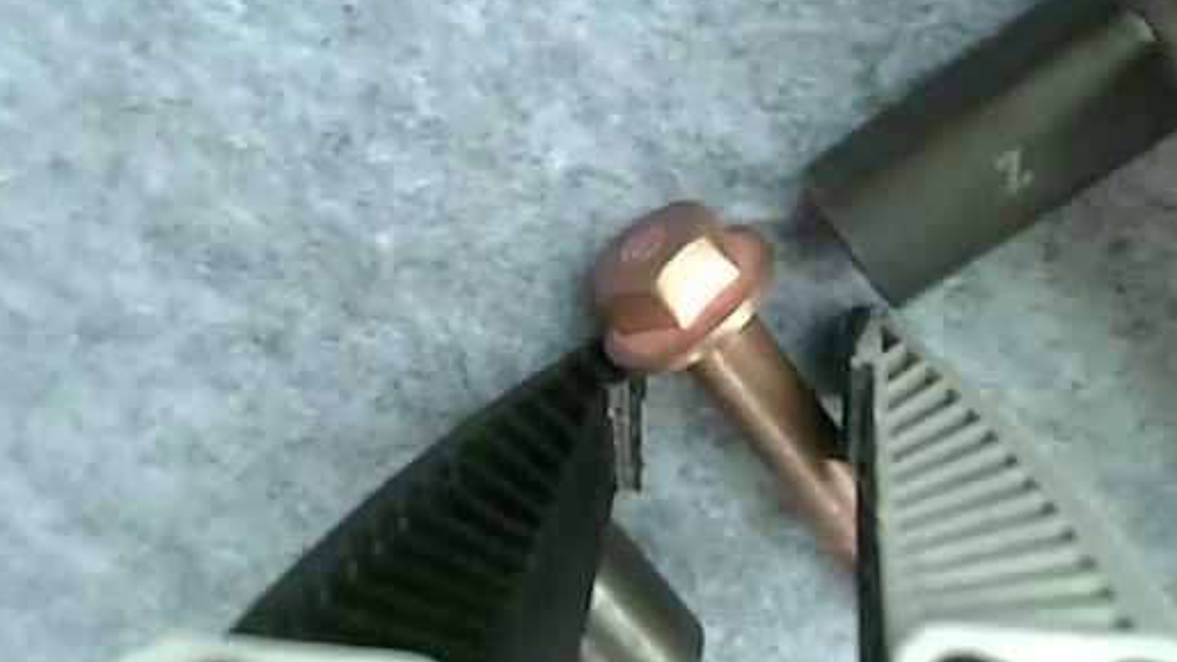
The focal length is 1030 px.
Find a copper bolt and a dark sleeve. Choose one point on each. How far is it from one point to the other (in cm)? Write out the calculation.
Copper bolt: at (688, 287), depth ≈ 10.4 cm
Dark sleeve: at (997, 150), depth ≈ 9.9 cm
Difference in the image plane ≈ 3.3 cm
Depth difference = 10.4 - 9.9 = 0.5 cm
Distance = √(difference in the image plane² + depth difference²) = √(3.3² + 0.5²) = 3.3 cm
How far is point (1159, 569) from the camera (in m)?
0.135
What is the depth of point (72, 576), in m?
0.130
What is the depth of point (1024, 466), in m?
0.094
